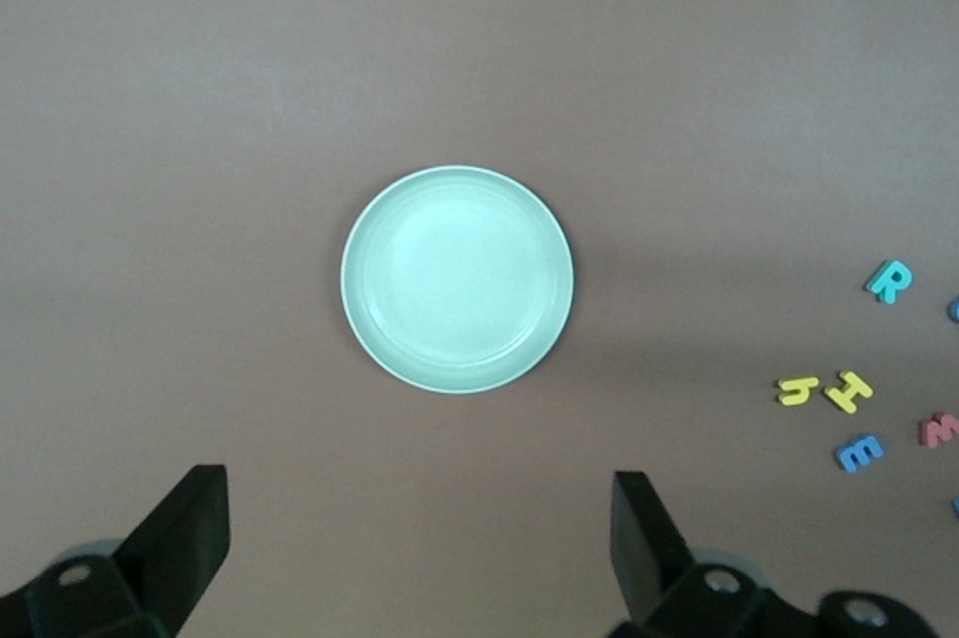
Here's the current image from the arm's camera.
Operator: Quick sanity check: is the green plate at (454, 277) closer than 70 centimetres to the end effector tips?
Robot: Yes
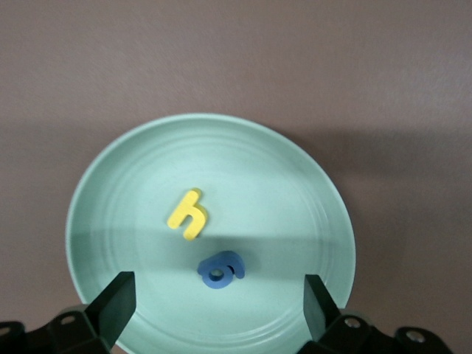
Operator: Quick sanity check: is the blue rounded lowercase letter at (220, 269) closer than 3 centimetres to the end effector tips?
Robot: No
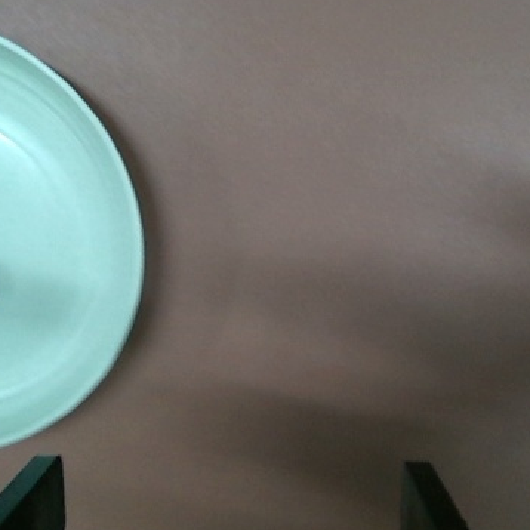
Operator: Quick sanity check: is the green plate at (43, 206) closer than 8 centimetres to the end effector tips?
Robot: No
